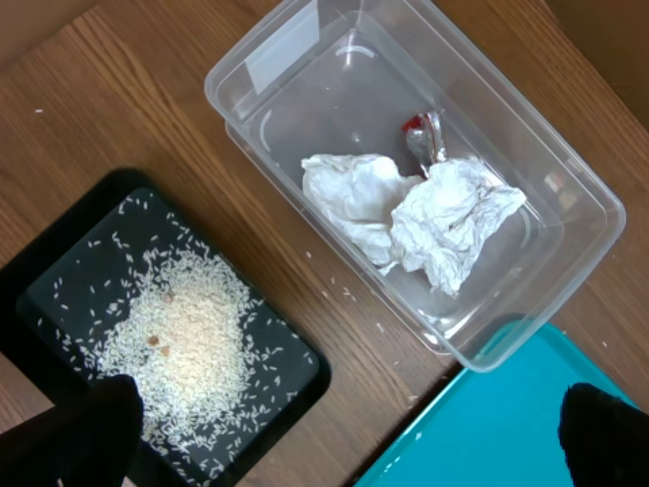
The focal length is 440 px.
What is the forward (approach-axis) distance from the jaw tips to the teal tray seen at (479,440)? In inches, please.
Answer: 9.1 inches.
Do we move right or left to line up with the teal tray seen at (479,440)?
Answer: Right.
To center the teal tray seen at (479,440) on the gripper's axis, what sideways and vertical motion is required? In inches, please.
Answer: Right 4.9 inches; down 11.4 inches.
